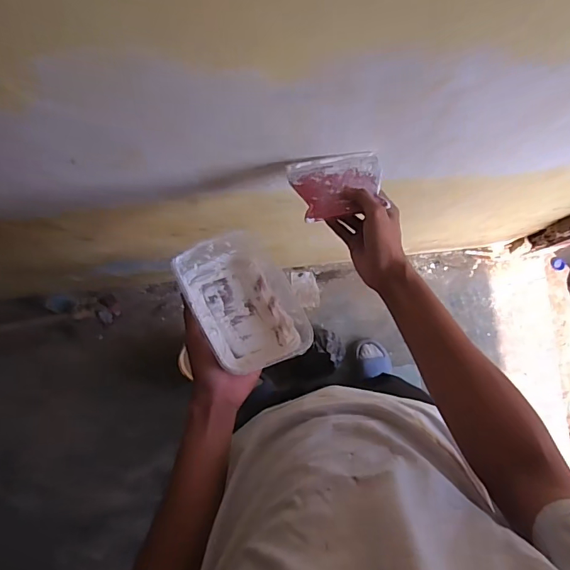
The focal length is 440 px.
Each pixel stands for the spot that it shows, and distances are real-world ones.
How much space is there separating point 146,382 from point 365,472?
1.30 meters

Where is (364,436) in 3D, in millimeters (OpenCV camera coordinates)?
(80, 151, 426)

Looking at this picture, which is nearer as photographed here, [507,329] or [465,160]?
[465,160]

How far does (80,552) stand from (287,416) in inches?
48.95

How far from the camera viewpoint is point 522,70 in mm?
453

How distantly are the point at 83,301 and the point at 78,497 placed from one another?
61.5 cm

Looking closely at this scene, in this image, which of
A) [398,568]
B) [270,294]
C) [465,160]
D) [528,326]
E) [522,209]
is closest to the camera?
[398,568]

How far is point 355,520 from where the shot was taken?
0.32 metres

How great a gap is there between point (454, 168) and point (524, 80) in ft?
0.66

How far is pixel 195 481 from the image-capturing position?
0.46 meters

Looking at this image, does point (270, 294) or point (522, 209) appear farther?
point (522, 209)

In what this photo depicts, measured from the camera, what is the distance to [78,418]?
1.45m

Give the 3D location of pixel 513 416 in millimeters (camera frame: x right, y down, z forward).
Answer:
(224, 130, 410)

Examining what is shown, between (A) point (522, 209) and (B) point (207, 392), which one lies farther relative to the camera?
(A) point (522, 209)

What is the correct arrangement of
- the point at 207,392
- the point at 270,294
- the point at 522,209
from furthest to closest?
the point at 522,209, the point at 270,294, the point at 207,392

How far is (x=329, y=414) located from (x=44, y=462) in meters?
1.32

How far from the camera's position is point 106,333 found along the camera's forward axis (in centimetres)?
149.5

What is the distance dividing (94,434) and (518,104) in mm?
1456

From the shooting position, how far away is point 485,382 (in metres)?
0.43

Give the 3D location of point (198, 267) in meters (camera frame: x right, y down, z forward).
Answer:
(-0.108, -0.020, 0.578)

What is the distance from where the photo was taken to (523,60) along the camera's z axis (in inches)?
17.29

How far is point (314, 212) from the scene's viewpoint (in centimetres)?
55.3

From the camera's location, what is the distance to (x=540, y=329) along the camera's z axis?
1.41 m
